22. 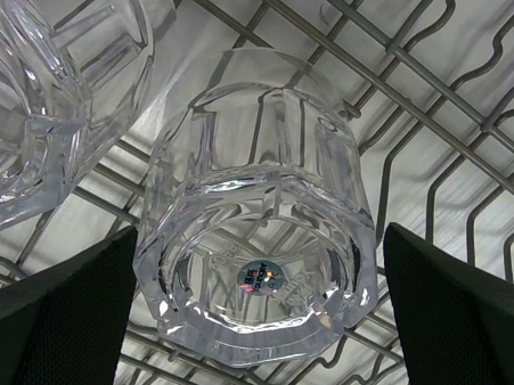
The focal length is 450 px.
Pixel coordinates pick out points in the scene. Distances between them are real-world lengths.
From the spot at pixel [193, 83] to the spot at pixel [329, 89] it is 6 cm.
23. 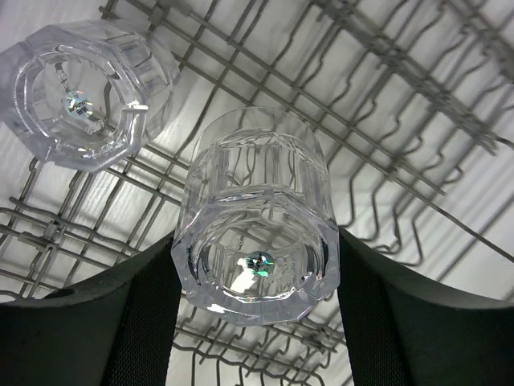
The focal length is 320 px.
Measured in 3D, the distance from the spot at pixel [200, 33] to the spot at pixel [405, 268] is 21 cm.
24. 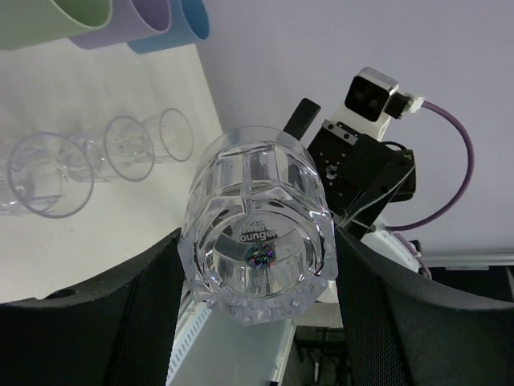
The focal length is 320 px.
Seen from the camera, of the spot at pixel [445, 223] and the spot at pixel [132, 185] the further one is the spot at pixel [445, 223].
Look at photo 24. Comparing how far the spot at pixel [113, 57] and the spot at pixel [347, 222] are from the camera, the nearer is the spot at pixel [347, 222].
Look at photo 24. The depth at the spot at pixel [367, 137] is 32 cm.
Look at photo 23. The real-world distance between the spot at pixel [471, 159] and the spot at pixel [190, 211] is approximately 30 cm.
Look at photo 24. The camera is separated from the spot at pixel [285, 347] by 105 cm.
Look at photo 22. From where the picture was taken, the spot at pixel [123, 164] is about 20 cm away.
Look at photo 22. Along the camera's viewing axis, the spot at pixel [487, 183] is 22 cm out.
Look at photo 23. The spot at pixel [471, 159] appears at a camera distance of 30 cm.
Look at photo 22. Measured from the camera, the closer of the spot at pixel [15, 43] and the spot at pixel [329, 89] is the spot at pixel [15, 43].
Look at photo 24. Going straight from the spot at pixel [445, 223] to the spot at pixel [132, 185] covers 77 cm.
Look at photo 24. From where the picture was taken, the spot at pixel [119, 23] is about 39 cm away.
